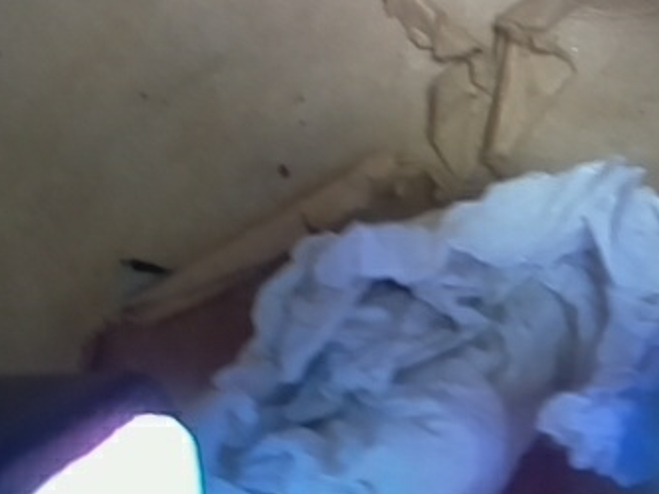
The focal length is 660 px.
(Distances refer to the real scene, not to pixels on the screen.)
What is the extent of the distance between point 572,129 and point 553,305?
2.9cm

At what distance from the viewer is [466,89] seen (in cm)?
9.2

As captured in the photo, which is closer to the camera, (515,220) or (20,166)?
(515,220)

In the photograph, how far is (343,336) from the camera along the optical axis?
8.1 centimetres

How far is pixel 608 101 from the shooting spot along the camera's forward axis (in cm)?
8.9

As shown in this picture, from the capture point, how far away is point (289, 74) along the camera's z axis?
94mm

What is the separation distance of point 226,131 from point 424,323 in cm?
4.1

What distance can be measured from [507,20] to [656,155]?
30mm

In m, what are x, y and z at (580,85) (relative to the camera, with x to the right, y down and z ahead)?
(0.036, -0.023, 0.089)

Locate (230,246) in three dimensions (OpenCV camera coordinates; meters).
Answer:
(-0.015, 0.000, 0.102)

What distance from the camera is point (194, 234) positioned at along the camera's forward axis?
0.333 ft

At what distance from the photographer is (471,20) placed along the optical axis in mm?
90

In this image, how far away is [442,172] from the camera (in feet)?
0.313

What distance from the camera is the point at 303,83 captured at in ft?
0.308

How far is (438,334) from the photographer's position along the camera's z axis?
0.079 meters

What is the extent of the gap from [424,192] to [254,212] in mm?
26

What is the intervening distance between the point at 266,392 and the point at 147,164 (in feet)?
0.126

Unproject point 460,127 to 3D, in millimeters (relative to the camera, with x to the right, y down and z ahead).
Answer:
(19, -17, 93)

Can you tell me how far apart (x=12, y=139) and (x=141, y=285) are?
0.093 feet

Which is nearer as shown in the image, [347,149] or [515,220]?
[515,220]
